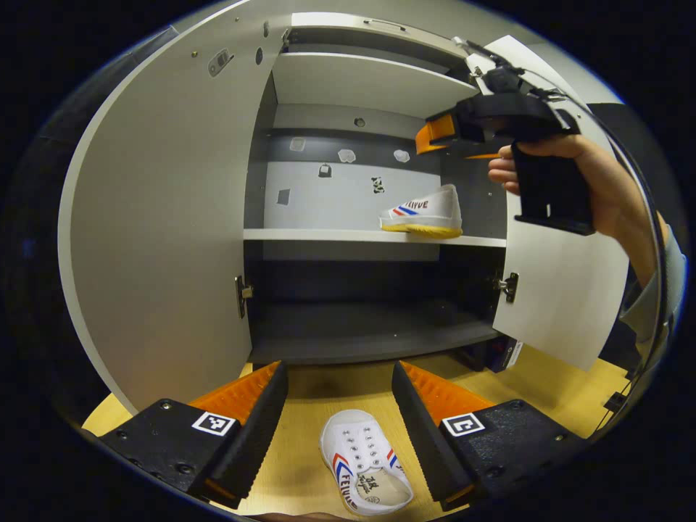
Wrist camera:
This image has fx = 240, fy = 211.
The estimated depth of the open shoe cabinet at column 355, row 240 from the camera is 31.6 cm.
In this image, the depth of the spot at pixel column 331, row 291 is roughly 57.4 cm.
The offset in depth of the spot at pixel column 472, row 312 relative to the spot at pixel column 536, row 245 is 17.4 cm.
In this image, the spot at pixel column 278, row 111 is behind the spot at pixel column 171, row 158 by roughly 42.2 cm.
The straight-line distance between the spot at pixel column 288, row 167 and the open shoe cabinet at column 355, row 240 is 39.8 cm.
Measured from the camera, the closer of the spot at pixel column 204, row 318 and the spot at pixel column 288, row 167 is the spot at pixel column 204, row 318.
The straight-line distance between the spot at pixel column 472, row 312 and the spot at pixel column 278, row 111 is 80.1 cm.
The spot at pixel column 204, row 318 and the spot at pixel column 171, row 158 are 14.8 cm apart.
